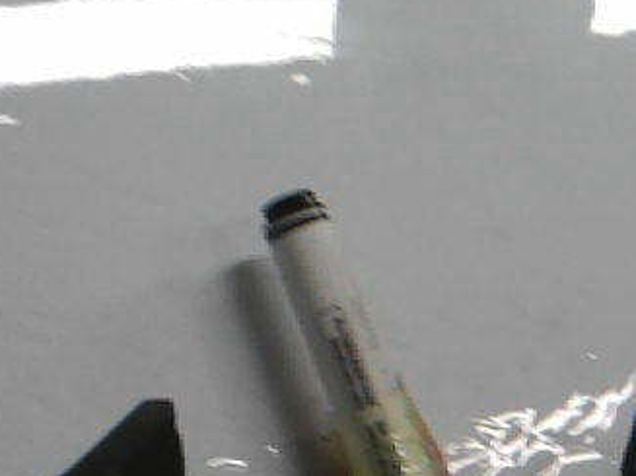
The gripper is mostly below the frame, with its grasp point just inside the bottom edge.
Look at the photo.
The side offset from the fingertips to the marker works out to 2 mm left.
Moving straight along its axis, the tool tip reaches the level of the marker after 74 mm.
